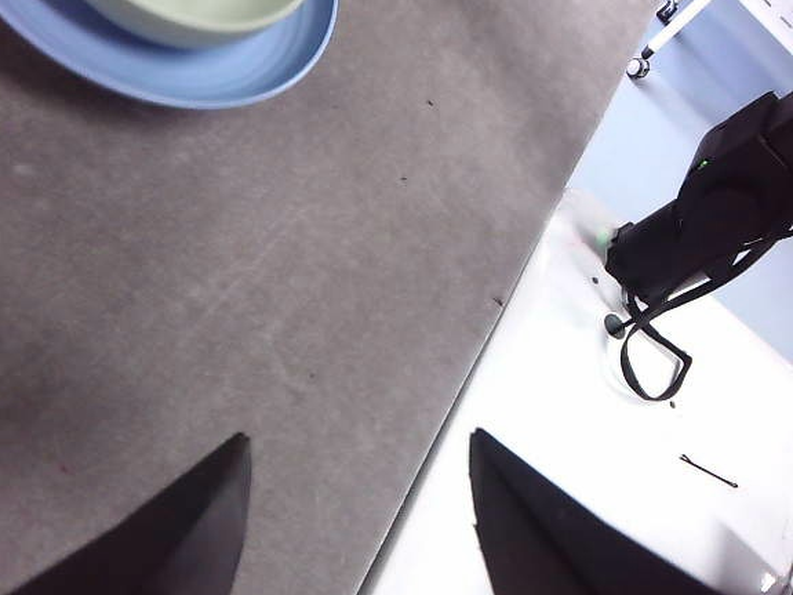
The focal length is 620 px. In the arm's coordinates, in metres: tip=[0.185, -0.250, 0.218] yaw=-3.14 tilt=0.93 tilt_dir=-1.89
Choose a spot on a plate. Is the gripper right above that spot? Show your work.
Plate: pixel (229, 71)
Going straight down, the gripper lands at: (194, 562)
Offset right in the picture ≈ -0.018 m, after correcting for the viewing angle (in raw pixels, the point is right of the landing spot)
Offset up in the picture ≈ 0.284 m
Picture right, in the arm's axes = (cos(yaw), sin(yaw)) = (cos(-3.14), sin(-3.14)) = (-1.000, -0.002)
Picture up, in the arm's axes = (-sin(yaw), cos(yaw)) = (0.002, -1.000)
Move = offset right · picture right + offset up · picture up = -0.018 · (-1.000, -0.002) + 0.284 · (0.002, -1.000) = (0.019, -0.284) m
Goal = tip + move = (0.185, -0.250) + (0.019, -0.284) = (0.204, -0.534) m
Distance to move = √(0.019² + (-0.284)²) = 0.285 m
Lined up (within 0.02 m)? 0.285 ≥ 0.02, so no
